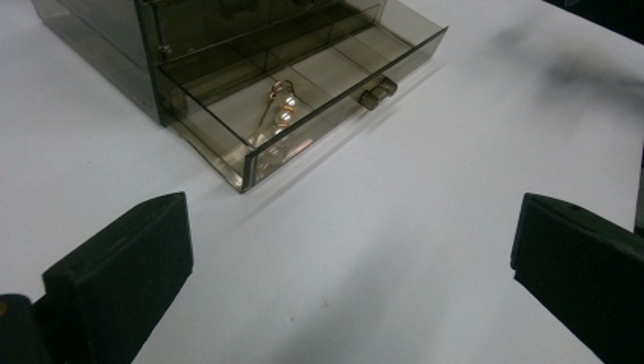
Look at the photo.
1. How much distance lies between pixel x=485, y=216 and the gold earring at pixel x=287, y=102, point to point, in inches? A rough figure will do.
~6in
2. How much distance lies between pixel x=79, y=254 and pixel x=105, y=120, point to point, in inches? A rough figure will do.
~6in
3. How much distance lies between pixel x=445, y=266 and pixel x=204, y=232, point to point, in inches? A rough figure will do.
~5in
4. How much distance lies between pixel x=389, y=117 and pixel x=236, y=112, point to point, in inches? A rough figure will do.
~4in
